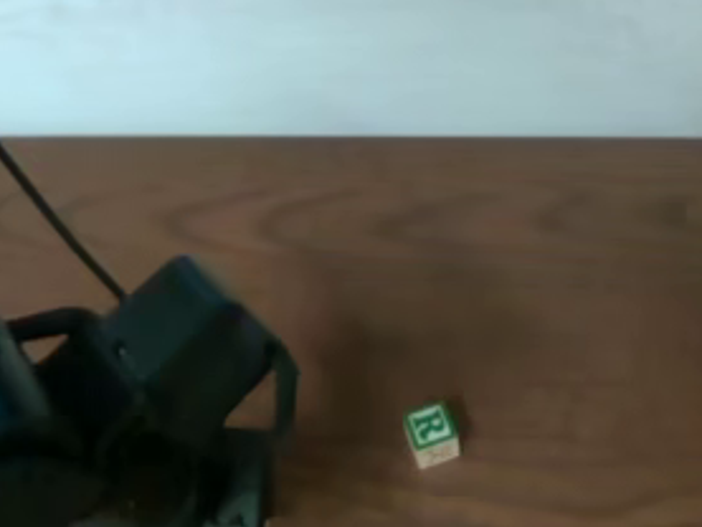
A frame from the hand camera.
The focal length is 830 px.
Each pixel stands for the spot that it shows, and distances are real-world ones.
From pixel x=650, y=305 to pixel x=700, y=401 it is 3 inches.
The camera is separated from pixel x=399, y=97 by 30 inches.
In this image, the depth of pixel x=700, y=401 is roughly 22 inches.
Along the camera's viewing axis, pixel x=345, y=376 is 24 inches out.
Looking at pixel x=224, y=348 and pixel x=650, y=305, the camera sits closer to pixel x=224, y=348.
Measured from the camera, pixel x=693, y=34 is 25 inches away.
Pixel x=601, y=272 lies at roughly 25 inches from the camera.
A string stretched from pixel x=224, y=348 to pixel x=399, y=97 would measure 18 inches.
